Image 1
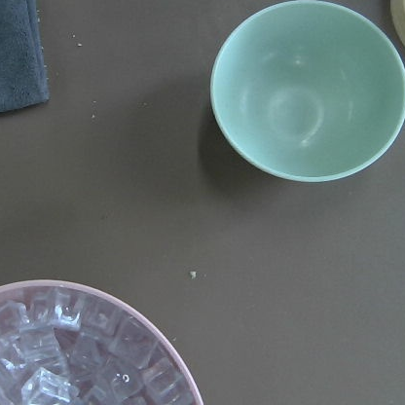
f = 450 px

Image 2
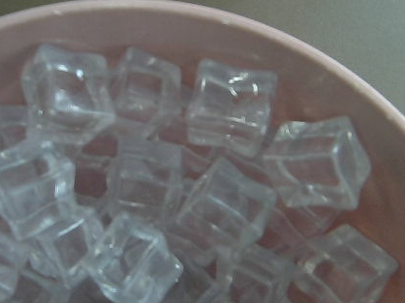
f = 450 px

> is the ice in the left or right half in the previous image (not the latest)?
Left.
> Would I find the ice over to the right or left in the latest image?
Right.
